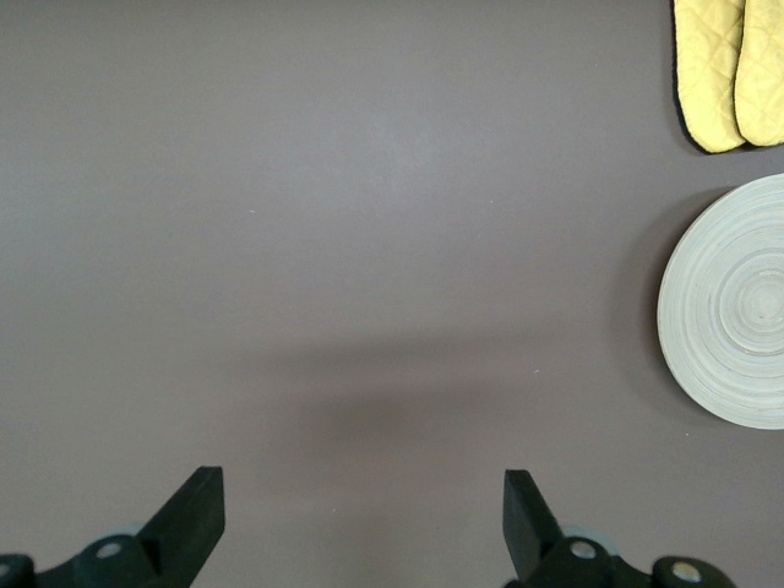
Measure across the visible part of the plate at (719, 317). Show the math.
Real span ~ 25.7 cm
Opposite edges: (720, 199), (720, 417)
Apparent span = 417 - 199 = 218 px
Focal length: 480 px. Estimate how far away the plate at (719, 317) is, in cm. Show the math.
Depth = focal length * real span / apparent span = 480 * 25.7 / 218 = 56.6 cm
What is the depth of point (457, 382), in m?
0.584
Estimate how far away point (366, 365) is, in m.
0.580
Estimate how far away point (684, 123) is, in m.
0.543
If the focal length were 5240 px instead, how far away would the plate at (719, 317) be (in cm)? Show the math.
Depth = focal length * real span / apparent span = 5240 * 25.7 / 218 = 617.7 cm
